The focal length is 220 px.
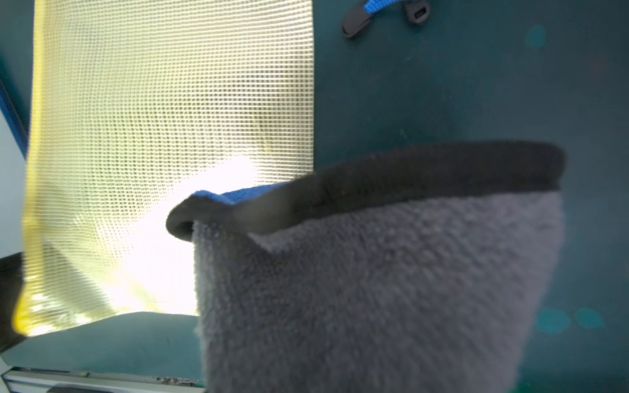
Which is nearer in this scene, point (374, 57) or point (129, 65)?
point (374, 57)

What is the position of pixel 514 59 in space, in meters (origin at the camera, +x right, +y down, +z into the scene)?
(0.109, -0.069, 0.119)

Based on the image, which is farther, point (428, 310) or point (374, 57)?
point (374, 57)

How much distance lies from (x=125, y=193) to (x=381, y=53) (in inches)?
8.10

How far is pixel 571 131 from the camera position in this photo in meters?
0.121

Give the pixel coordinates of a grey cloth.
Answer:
(374,289)

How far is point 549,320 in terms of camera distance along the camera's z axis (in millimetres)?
137

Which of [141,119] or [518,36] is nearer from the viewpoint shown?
[518,36]

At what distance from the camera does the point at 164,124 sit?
0.159 metres

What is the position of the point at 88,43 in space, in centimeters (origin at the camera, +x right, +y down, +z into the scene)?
(-17.2, -10.8, 16.7)

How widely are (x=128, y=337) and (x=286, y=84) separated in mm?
350

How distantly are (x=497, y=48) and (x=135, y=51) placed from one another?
0.774 feet

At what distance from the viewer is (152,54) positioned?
158 millimetres

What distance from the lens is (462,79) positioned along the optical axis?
0.417ft

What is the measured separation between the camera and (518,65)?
0.119 metres

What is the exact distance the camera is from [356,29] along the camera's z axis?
0.427 ft

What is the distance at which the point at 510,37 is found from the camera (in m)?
0.118

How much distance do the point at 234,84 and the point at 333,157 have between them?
8.1 cm
